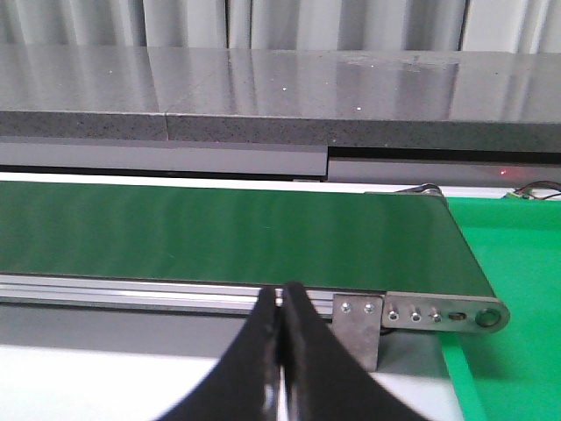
Comparing pixel x=408, y=396 and pixel x=294, y=223, the more distant object is pixel x=294, y=223.
Pixel x=181, y=147 has a depth from the camera of 60.8 cm.
The distance separating pixel x=310, y=16 and pixel x=408, y=396 is roughly 101.3 cm.
Pixel x=307, y=51 sits 106.7 cm from the camera.
From the lens, pixel x=310, y=16 is about 110.6 cm away.
Pixel x=160, y=14 has a depth from the camera of 115.2 cm.
